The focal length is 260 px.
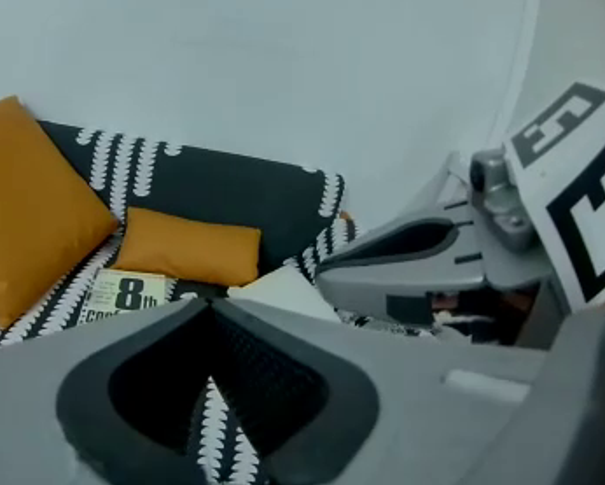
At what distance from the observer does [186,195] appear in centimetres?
66.0

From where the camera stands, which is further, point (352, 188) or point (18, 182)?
point (352, 188)

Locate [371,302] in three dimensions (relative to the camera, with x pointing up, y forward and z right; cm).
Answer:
(-3.3, 15.7, 3.9)

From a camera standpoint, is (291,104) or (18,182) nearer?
(18,182)

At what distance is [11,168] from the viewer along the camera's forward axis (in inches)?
13.60

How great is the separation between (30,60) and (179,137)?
528 millimetres

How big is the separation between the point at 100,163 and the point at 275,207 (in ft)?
1.697

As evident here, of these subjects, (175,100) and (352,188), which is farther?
(352,188)

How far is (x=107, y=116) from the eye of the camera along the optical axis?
0.533 m

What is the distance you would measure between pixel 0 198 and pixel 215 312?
63.8 centimetres

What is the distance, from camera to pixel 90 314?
1.397ft

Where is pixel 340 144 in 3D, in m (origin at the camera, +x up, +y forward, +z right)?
(0.278, 0.763, 0.120)

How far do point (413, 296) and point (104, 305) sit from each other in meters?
0.562

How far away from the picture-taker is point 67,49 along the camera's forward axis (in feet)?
1.255

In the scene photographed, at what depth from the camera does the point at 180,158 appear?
631 millimetres

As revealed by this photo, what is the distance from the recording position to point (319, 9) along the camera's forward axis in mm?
524

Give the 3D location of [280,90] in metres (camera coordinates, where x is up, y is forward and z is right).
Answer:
(0.394, 0.626, -0.038)

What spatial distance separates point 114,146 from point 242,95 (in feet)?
1.271

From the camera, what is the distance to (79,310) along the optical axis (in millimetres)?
446

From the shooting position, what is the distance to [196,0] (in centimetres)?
42.8

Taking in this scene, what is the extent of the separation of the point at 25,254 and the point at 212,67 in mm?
641
